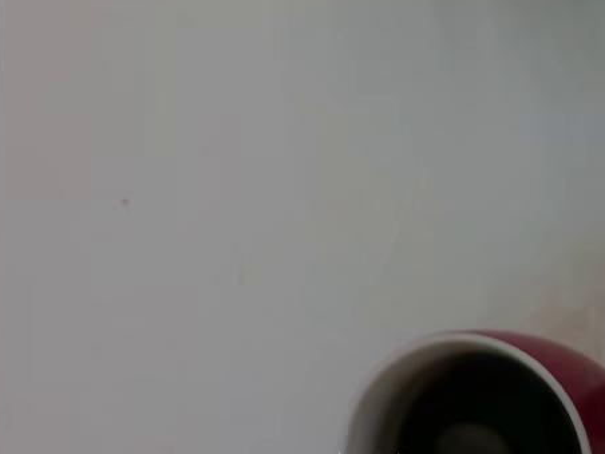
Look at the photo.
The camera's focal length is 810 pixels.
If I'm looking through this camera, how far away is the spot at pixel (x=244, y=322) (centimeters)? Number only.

40.3

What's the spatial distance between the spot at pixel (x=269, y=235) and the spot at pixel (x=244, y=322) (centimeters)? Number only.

4.5

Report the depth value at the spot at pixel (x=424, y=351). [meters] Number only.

0.260

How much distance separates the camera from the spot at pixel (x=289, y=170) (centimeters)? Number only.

41.2

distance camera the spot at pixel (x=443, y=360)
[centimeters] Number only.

27.2

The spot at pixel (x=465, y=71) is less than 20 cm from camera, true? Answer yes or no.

No.

